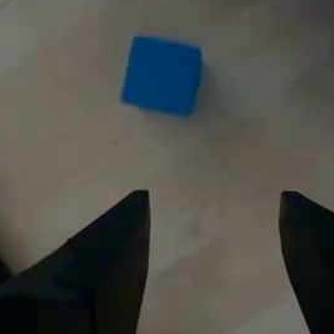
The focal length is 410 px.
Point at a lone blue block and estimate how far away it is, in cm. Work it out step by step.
Location: (163, 74)
Opposite edges: (126, 69), (199, 82)
Span in pixels = √((199 - 126)² + (82 - 69)²) = 74 px
Physical span ≈ 3.0 cm
Depth = focal length × physical span / span in pixels = 410 × 3.0 / 74 = 16.6 cm
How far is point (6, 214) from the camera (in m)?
0.200
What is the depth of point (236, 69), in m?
0.191
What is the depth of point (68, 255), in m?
0.068
